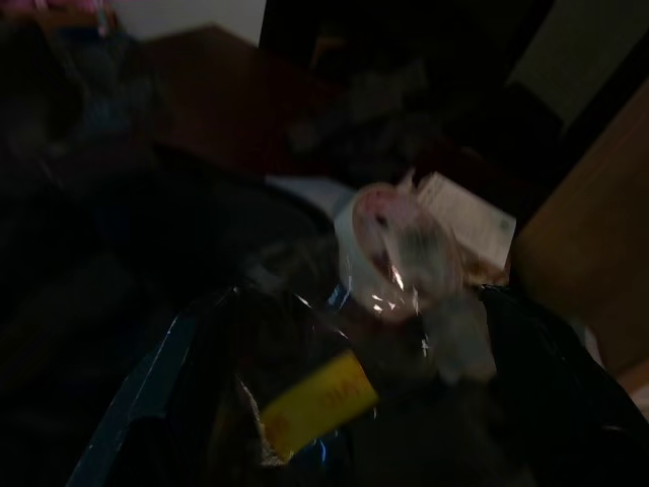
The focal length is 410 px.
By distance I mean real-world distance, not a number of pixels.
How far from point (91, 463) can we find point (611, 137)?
0.285 m

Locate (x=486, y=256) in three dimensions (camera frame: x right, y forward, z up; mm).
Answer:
(106, 265, -11)

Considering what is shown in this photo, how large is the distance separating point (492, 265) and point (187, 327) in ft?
0.744

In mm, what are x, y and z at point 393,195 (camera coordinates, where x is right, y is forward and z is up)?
(47, 272, 29)

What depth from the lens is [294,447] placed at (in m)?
0.112

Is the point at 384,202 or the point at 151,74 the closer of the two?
the point at 151,74

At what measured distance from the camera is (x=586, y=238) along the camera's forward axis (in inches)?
9.63

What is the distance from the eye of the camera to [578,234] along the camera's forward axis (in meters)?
0.251

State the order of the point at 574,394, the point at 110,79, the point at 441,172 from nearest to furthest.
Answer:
the point at 574,394 → the point at 110,79 → the point at 441,172

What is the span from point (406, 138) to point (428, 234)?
0.078 metres

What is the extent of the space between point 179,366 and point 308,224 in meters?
0.144

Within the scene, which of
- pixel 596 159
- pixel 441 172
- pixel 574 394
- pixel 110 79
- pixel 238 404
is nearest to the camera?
pixel 574 394

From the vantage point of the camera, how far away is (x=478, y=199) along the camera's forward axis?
32.9 centimetres

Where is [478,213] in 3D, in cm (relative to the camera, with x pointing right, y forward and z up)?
(11.7, 30.9, 1.9)

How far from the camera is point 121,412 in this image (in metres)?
0.066

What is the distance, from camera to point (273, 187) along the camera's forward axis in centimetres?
22.3

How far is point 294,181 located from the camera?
279 millimetres

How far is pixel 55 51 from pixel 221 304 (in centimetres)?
13.2

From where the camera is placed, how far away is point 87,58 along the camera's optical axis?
16.1 cm

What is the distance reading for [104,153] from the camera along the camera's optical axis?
0.149 metres

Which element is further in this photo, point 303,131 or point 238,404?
point 303,131

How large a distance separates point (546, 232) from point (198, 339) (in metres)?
0.269

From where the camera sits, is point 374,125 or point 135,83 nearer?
point 135,83
